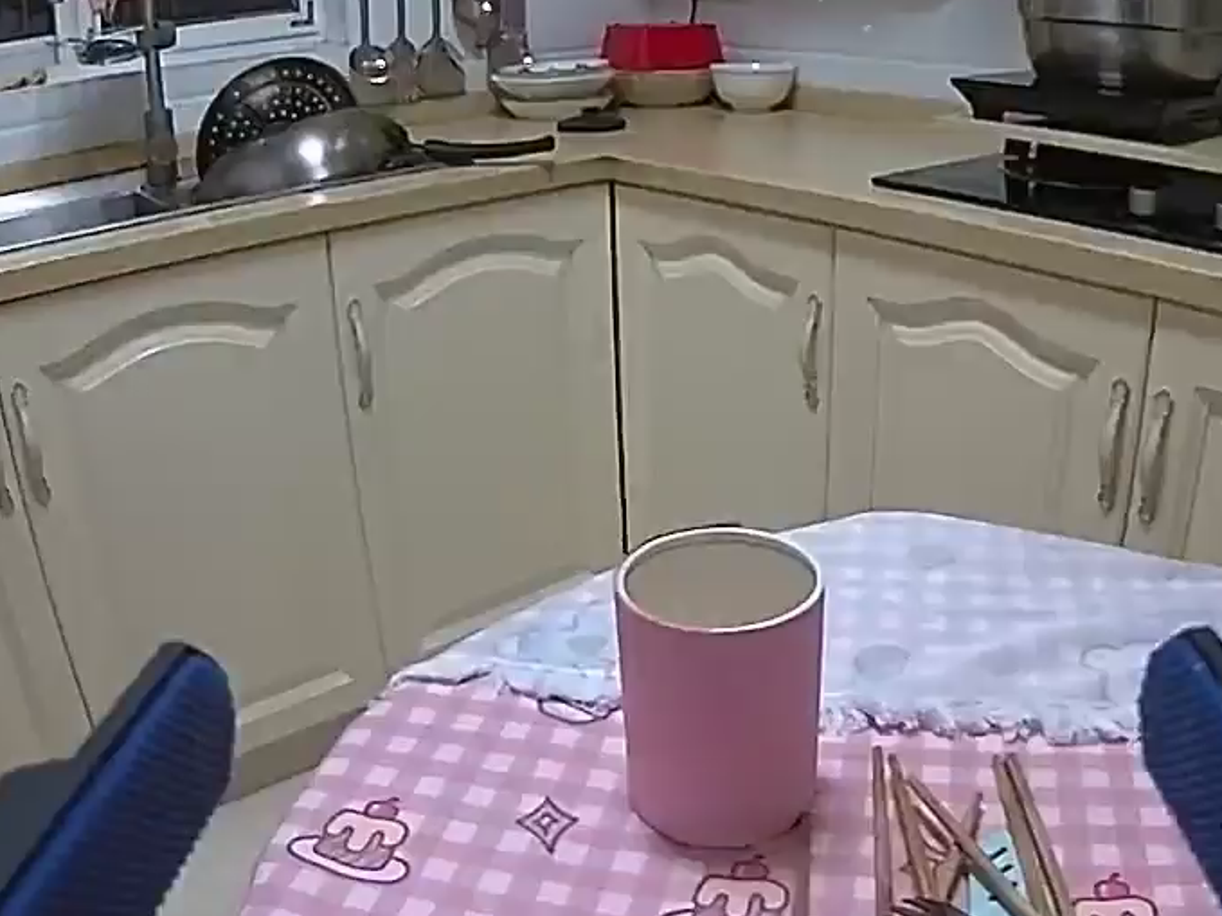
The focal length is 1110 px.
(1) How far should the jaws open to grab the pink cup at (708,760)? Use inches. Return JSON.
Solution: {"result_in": 3.0}
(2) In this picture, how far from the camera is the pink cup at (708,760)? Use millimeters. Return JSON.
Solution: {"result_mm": 405}
